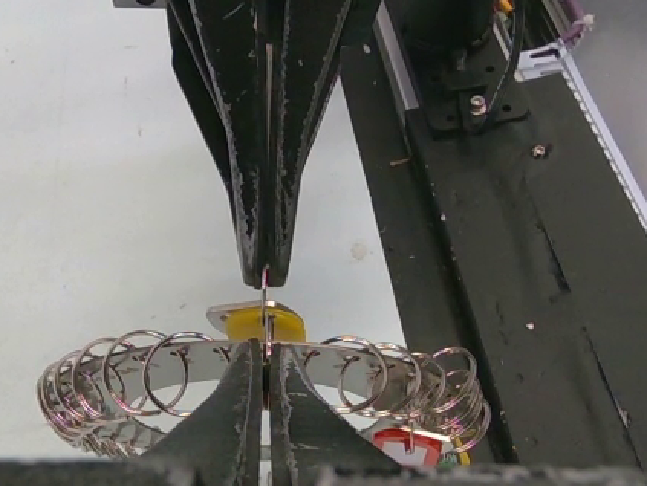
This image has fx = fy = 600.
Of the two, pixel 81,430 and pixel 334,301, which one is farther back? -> Pixel 334,301
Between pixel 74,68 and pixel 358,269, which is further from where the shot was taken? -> Pixel 74,68
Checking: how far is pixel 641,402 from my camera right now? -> 32.7 centimeters
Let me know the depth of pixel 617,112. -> 44.1 centimeters
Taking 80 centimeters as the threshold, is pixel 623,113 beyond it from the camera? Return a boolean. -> False
